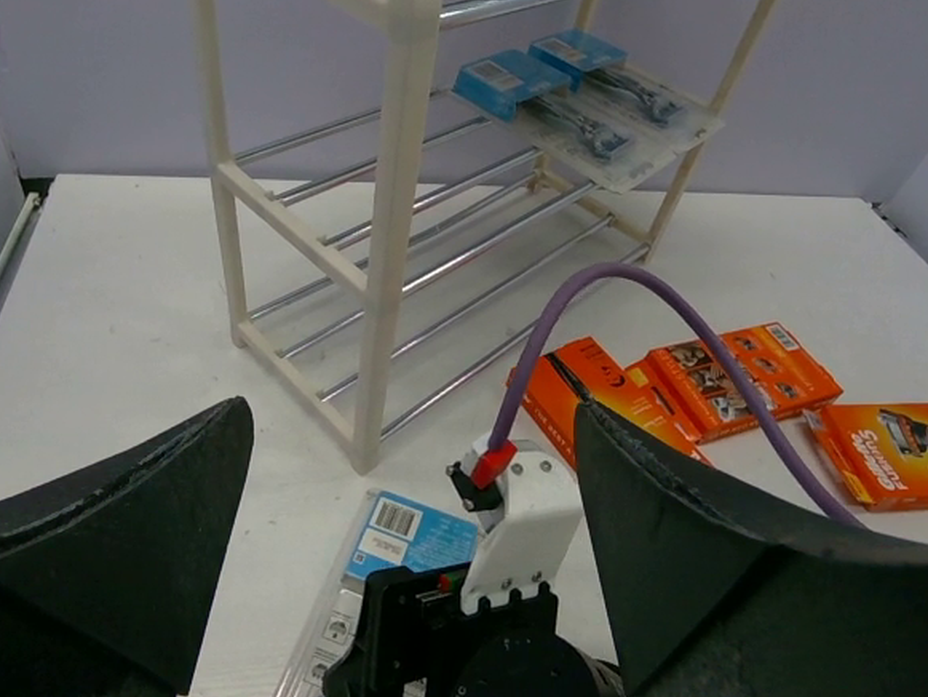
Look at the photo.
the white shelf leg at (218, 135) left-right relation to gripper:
Left.
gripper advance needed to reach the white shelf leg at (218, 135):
28.8 centimeters.
